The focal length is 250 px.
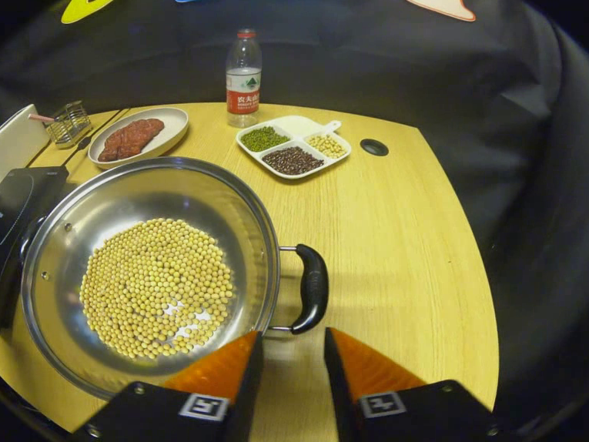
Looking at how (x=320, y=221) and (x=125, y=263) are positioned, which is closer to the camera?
(x=125, y=263)

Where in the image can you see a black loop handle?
(313, 287)

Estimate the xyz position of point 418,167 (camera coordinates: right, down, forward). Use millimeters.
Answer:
(226, -113, 402)

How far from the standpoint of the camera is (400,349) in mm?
198

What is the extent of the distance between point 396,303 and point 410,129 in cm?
47.3

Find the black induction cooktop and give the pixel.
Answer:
(3,230)

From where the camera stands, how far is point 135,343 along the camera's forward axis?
163mm

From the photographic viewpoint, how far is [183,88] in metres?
0.48

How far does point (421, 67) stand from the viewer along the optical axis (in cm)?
37.8

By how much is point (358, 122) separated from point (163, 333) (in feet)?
1.80

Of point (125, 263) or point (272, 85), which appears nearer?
point (125, 263)

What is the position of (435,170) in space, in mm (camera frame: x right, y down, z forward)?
(265, -110, 403)

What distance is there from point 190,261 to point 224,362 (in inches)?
6.15

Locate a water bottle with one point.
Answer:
(242, 76)

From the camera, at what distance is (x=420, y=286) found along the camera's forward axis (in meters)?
0.25

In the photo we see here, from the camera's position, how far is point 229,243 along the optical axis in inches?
9.39

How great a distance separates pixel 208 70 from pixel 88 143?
322 millimetres

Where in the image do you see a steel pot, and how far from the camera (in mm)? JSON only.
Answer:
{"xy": [104, 203], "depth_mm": 233}

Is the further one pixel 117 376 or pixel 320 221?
pixel 320 221

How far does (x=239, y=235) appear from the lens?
23.1cm

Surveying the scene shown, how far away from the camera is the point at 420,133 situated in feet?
1.66
